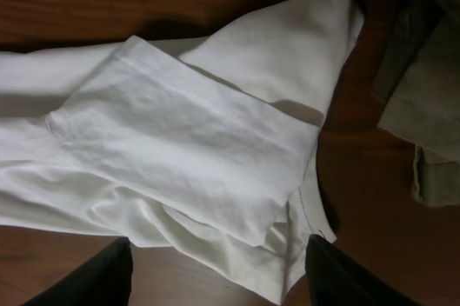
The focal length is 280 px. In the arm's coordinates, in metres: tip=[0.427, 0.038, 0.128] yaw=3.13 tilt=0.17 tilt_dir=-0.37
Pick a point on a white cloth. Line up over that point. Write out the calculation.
White cloth: at (23, 178)
Spot straight below the gripper: (243, 147)
Gap right in the image ≈ -0.204 m
Gap up in the image ≈ -0.048 m
Image right, in the arm's axes = (cos(yaw), sin(yaw)) = (cos(3.13), sin(3.13)) = (-1.000, 0.012)
Image up, in the arm's axes = (-sin(yaw), cos(yaw)) = (-0.012, -1.000)
Move = gap right · image right + gap up · image up = -0.204 · (-1.000, 0.012) + (-0.048) · (-0.012, -1.000) = (0.205, 0.046) m
New position = tip + move = (0.427, 0.038) + (0.205, 0.046) = (0.632, 0.084) m
Distance to move = √(0.205² + 0.046²) = 0.210 m
Lined up to begin with (within 0.02 m)? 0.210 ≥ 0.02, so no
